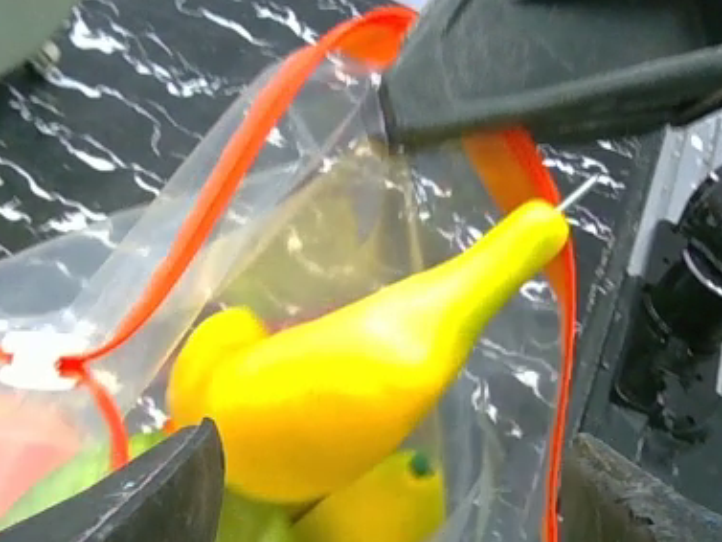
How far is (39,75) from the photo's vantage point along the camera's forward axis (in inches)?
23.31

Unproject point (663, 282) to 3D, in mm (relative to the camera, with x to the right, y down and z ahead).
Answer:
(209, 8, 562)

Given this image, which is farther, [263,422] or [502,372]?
[502,372]

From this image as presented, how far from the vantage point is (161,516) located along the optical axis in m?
0.114

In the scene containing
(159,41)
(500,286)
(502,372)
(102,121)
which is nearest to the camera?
(500,286)

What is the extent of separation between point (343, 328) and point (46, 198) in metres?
0.416

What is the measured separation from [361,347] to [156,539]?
5.5 cm

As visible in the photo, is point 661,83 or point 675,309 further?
point 675,309

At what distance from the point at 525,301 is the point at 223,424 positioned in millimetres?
426

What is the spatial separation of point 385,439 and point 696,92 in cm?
9.5

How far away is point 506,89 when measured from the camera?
0.159 metres

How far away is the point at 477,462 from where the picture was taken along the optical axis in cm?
47.1

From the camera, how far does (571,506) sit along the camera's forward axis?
134 millimetres

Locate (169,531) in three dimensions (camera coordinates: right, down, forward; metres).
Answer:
(-0.027, 0.037, 0.117)

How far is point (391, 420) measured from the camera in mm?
154

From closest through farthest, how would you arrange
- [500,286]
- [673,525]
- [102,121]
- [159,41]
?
[673,525]
[500,286]
[102,121]
[159,41]

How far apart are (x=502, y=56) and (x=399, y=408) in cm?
6.9

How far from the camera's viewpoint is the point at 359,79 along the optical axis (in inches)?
6.54

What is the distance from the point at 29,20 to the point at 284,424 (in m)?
0.457

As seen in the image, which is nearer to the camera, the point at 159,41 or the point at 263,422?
the point at 263,422

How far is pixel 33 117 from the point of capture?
564 millimetres

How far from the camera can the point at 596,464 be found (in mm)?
121

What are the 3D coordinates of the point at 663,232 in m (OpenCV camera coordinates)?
(0.238, -0.029, 0.645)
